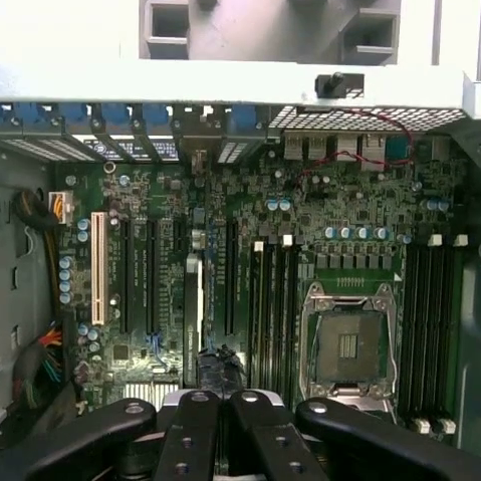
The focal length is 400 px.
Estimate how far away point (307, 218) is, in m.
0.310
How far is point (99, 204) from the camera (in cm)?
30.8
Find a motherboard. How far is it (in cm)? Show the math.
Position in the image: (297, 272)
Edges: (60, 285), (453, 285)
Size in the image = 453 - 60 = 393 px
Physical size: about 31.0 cm
Depth = focal length * physical size / size in the image = 400 * 31.0 / 393 = 31.6 cm
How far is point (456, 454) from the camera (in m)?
0.081
